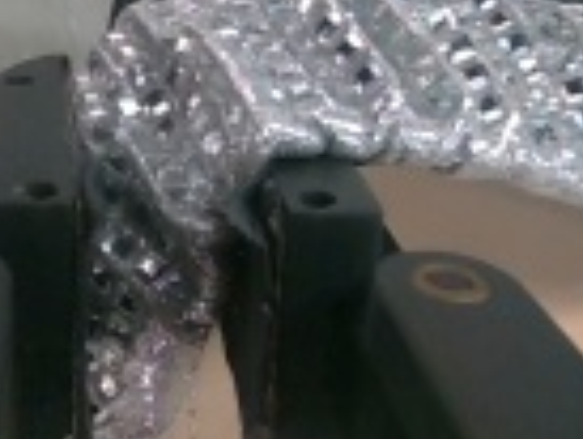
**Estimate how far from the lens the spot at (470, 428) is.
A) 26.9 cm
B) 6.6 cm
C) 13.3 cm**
B)

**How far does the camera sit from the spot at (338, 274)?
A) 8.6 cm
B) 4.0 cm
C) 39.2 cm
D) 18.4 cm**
A)

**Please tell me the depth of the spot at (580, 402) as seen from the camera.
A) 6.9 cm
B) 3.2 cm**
A)

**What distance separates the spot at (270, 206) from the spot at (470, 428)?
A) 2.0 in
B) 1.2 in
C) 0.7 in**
B)

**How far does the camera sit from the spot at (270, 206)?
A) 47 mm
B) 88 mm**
B)

